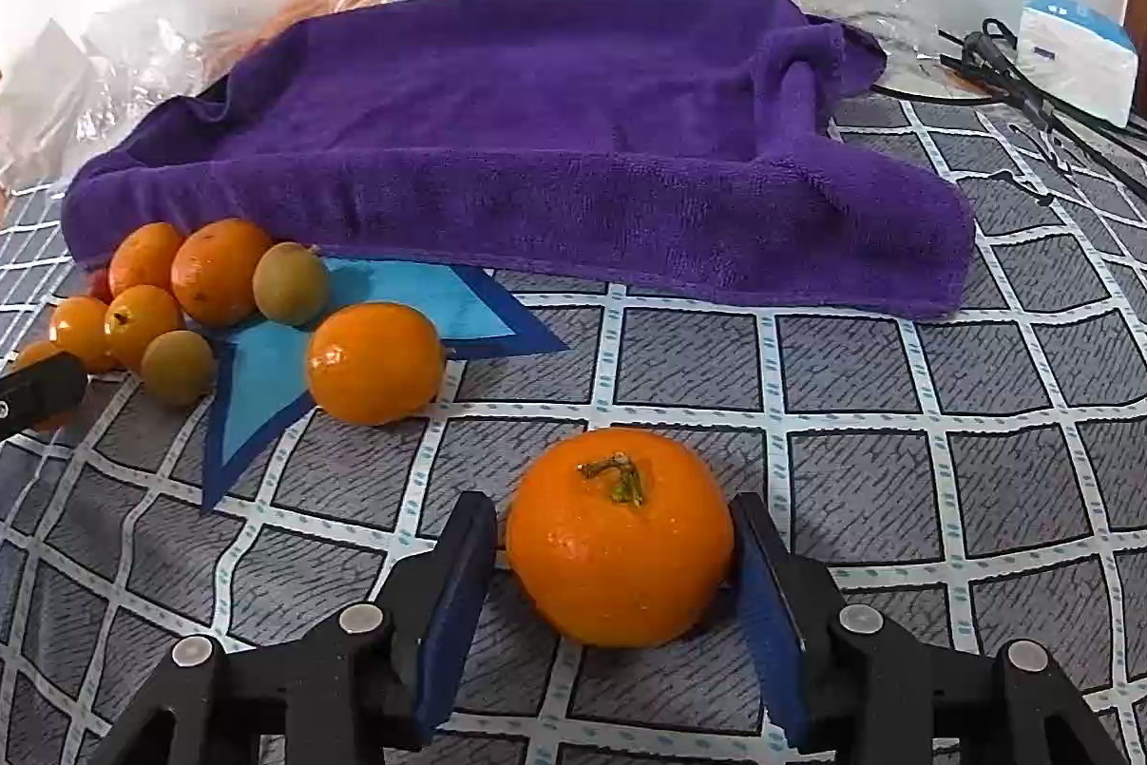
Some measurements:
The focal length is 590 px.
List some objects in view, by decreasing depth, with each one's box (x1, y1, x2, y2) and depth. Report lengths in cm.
- green round fruit: [253, 242, 329, 325]; 16.1 cm
- green round fruit: [140, 330, 216, 410]; 14.6 cm

